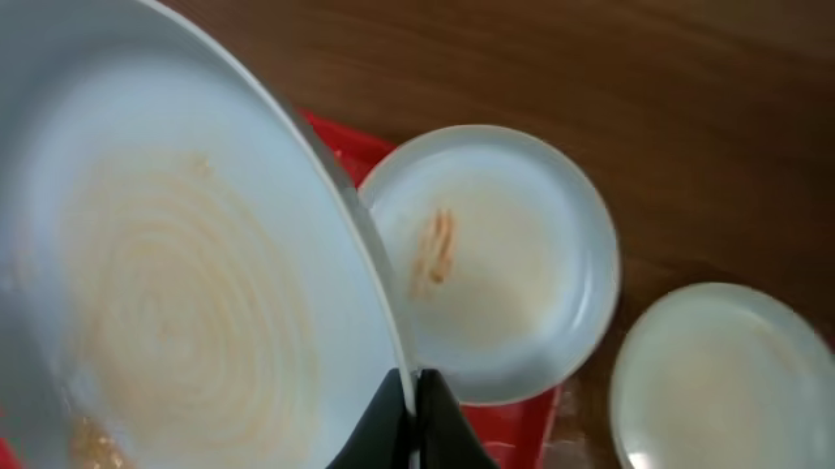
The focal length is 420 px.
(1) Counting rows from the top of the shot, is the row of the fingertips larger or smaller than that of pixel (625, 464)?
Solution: smaller
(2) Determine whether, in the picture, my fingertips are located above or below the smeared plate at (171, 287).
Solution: below
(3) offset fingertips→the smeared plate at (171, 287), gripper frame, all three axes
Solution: left 7.3 cm, up 0.4 cm, forward 3.6 cm
